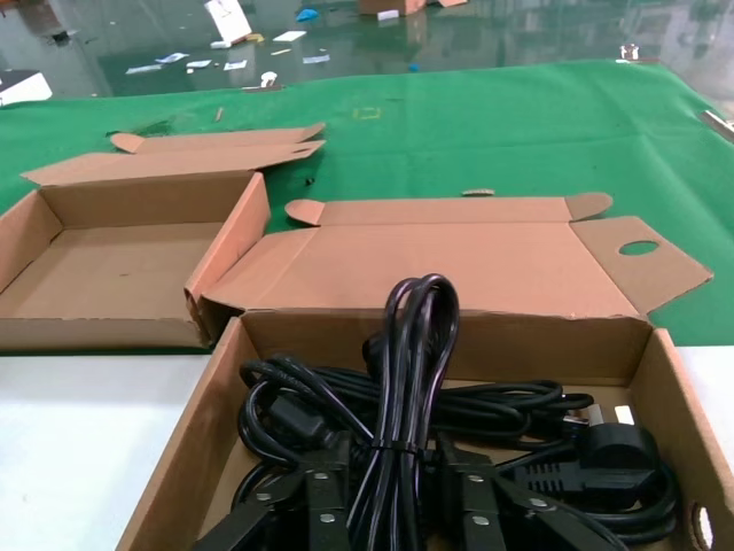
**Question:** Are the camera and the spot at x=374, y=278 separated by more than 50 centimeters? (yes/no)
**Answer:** no

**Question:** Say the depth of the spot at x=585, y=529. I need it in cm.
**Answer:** The depth is 10.5 centimeters.

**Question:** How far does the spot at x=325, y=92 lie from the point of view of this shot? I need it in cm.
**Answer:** 70.9 centimeters from the camera.

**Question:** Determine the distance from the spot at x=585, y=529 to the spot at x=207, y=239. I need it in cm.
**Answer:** roughly 42.1 centimeters

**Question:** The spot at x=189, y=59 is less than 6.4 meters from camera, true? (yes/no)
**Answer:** yes

